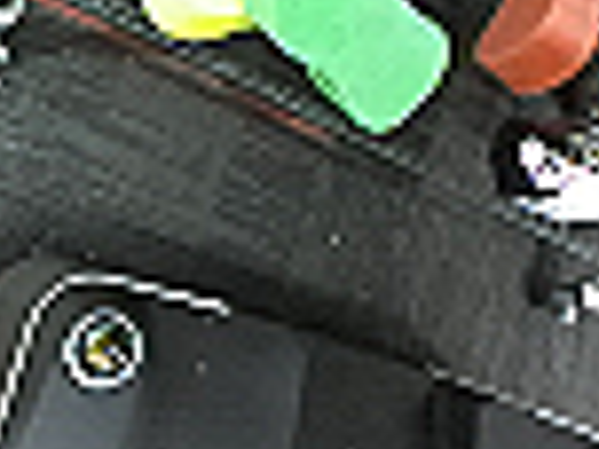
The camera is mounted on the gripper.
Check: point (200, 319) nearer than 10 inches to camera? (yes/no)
no

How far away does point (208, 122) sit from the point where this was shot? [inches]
Estimated at 35.0 inches.

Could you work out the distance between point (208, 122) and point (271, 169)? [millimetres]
approx 104 millimetres

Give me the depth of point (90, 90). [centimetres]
I'd estimate 81.9 centimetres.

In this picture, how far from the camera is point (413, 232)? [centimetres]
Approximately 102.7 centimetres.

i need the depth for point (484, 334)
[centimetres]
It's 106.5 centimetres away.

